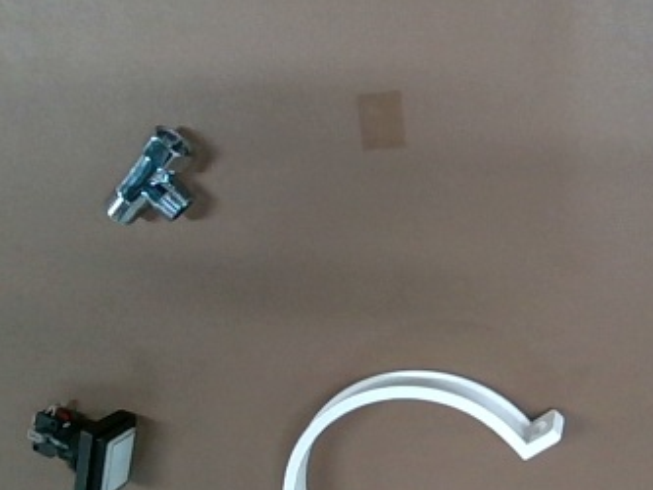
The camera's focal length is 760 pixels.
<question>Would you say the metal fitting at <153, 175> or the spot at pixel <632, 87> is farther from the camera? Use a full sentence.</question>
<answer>Comparing how far the metal fitting at <153, 175> and the spot at pixel <632, 87> are from the camera, the farther is the metal fitting at <153, 175>.</answer>
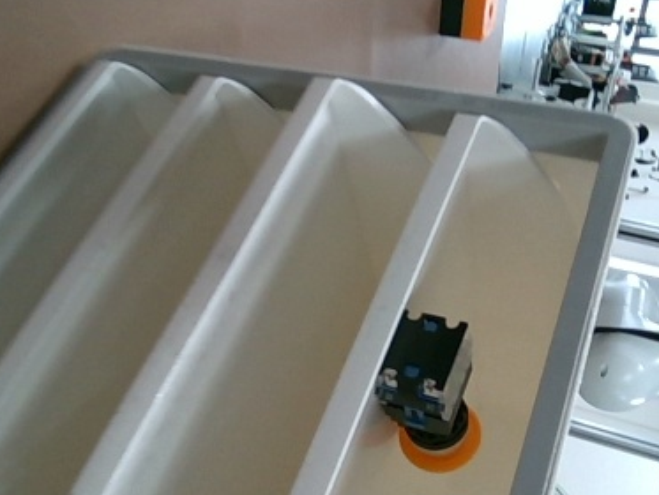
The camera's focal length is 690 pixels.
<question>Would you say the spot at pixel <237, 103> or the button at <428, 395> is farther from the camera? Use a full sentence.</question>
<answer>Comparing how far the spot at pixel <237, 103> and the button at <428, 395> are from the camera, the farther is the spot at pixel <237, 103>.</answer>
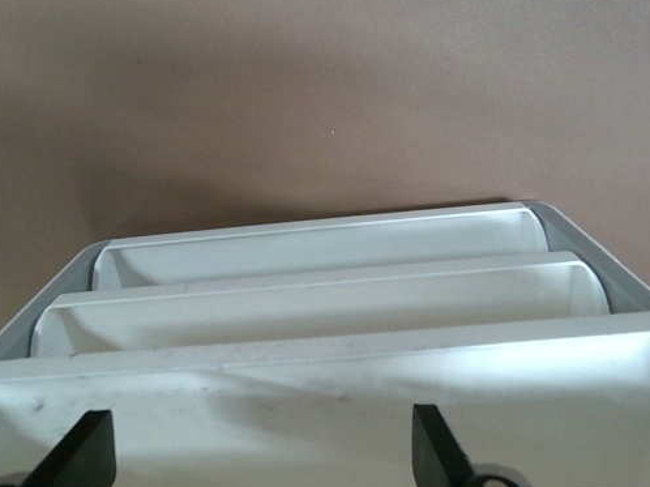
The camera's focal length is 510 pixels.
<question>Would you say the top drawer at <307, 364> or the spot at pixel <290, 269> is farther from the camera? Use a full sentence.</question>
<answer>Comparing how far the top drawer at <307, 364> and the spot at pixel <290, 269> are from the camera, the farther is the spot at pixel <290, 269>.</answer>
